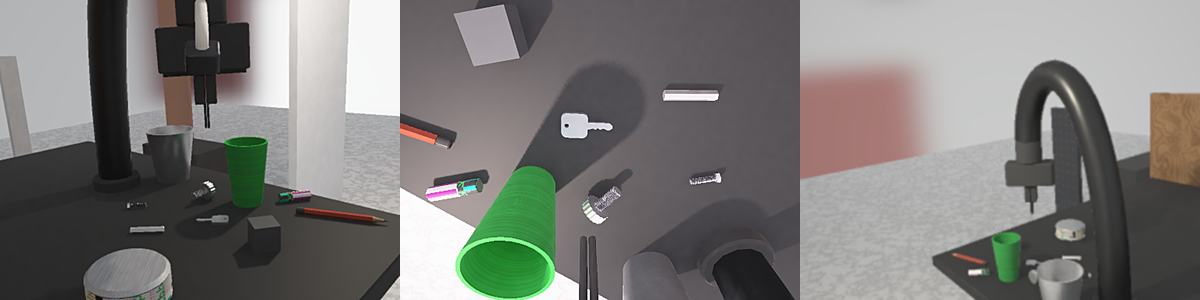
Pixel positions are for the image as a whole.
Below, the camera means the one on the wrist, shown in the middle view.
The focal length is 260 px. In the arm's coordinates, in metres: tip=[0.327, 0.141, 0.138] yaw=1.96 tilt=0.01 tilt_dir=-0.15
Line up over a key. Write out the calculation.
Key: at (580, 125)
Spot straight below the gripper: (587, 129)
Error right in the image ≈ -0.007 m
Error up in the image ≈ 0.004 m
Image right, in the arm's axes = (cos(yaw), sin(yaw)) = (cos(1.96), sin(1.96)) = (-0.379, 0.925)
Image up, in the arm's axes = (-sin(yaw), cos(yaw)) = (-0.925, -0.379)
Move = error right * image right + error up * image up = -0.007 * (-0.379, 0.925) + 0.004 * (-0.925, -0.379) = (-0.001, -0.008) m
New position = tip + move = (0.327, 0.141) + (-0.001, -0.008) = (0.326, 0.133) m
Length of the move = sqrt((-0.001)^2 + (-0.008)^2) = 0.008 m
Lined up to begin with (within 0.02 m)? 0.008 < 0.02, so yes
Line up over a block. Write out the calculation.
Block: at (492, 33)
Spot straight below the gripper: (587, 129)
Error right in the image ≈ -0.061 m
Error up in the image ≈ 0.080 m
Image right, in the arm's axes = (cos(yaw), sin(yaw)) = (cos(1.96), sin(1.96)) = (-0.379, 0.925)
Image up, in the arm's axes = (-sin(yaw), cos(yaw)) = (-0.925, -0.379)
Move = error right * image right + error up * image up = -0.061 * (-0.379, 0.925) + 0.080 * (-0.925, -0.379) = (-0.051, -0.087) m
New position = tip + move = (0.327, 0.141) + (-0.051, -0.087) = (0.276, 0.054) m
Length of the move = sqrt((-0.051)^2 + (-0.087)^2) = 0.101 m
Lined up to begin with (within 0.02 m)? 0.101 >= 0.02, so no
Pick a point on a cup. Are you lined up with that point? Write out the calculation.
Cup: at (518, 223)
Spot straight below the gripper: (587, 129)
Error right in the image ≈ -0.047 m
Error up in the image ≈ -0.034 m
Image right, in the arm's axes = (cos(yaw), sin(yaw)) = (cos(1.96), sin(1.96)) = (-0.379, 0.925)
Image up, in the arm's axes = (-sin(yaw), cos(yaw)) = (-0.925, -0.379)
Move = error right * image right + error up * image up = -0.047 * (-0.379, 0.925) + (-0.034) * (-0.925, -0.379) = (0.049, -0.031) m
New position = tip + move = (0.327, 0.141) + (0.049, -0.031) = (0.376, 0.110) m
Length of the move = sqrt(0.049^2 + (-0.031)^2) = 0.058 m
Lined up (within 0.02 m)? 0.058 >= 0.02, so no
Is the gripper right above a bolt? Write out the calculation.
Bolt: at (598, 206)
Spot straight below the gripper: (587, 129)
Error right in the image ≈ 0.011 m
Error up in the image ≈ -0.079 m
Image right, in the arm's axes = (cos(yaw), sin(yaw)) = (cos(1.96), sin(1.96)) = (-0.379, 0.925)
Image up, in the arm's axes = (-sin(yaw), cos(yaw)) = (-0.925, -0.379)
Move = error right * image right + error up * image up = 0.011 * (-0.379, 0.925) + (-0.079) * (-0.925, -0.379) = (0.069, 0.040) m
New position = tip + move = (0.327, 0.141) + (0.069, 0.040) = (0.396, 0.181) m
Length of the move = sqrt(0.069^2 + 0.040^2) = 0.080 m
Lined up (within 0.02 m)? 0.080 >= 0.02, so no
